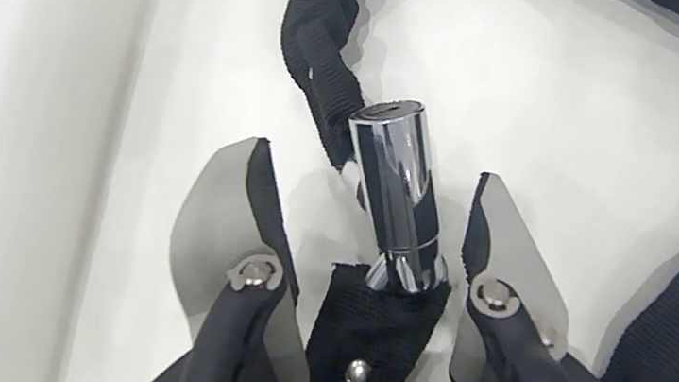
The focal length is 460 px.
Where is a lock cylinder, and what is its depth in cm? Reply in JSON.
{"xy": [400, 190], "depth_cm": 10.8}
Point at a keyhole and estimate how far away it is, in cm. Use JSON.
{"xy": [390, 110], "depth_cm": 11.1}
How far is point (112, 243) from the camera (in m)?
0.155
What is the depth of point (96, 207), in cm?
15.7
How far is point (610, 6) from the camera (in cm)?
15.3
